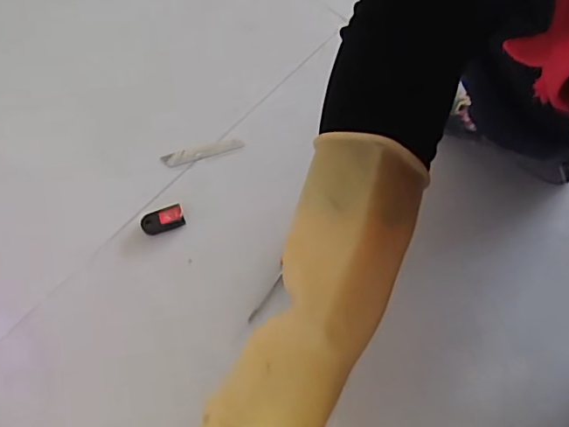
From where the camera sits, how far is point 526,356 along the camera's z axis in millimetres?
645

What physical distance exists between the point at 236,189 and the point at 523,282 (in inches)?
14.76

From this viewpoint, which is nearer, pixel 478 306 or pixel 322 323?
pixel 322 323

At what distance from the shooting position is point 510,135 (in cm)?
62.6

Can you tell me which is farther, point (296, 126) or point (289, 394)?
point (296, 126)

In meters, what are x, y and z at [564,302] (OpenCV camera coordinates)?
(0.342, 0.108, 0.665)

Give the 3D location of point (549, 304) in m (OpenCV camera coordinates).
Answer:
(0.324, 0.111, 0.666)

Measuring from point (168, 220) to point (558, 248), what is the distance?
49.0 cm

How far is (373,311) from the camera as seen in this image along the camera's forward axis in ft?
1.089

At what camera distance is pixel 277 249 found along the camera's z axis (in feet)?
2.129

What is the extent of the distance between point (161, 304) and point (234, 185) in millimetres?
170

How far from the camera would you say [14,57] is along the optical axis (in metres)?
0.825

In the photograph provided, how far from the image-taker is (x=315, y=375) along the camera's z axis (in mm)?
311

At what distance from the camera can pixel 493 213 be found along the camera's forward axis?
2.307ft

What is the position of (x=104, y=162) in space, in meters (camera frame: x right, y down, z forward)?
(-0.293, -0.083, 0.861)

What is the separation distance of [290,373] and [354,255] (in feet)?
0.260

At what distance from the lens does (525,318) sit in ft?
2.171

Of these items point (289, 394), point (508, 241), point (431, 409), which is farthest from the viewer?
point (508, 241)

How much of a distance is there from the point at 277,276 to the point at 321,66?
0.304m

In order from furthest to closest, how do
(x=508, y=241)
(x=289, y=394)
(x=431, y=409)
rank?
1. (x=508, y=241)
2. (x=431, y=409)
3. (x=289, y=394)

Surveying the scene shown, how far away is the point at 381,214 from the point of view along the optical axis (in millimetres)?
335

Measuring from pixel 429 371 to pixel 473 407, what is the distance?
2.39 inches

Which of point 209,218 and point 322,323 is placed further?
point 209,218
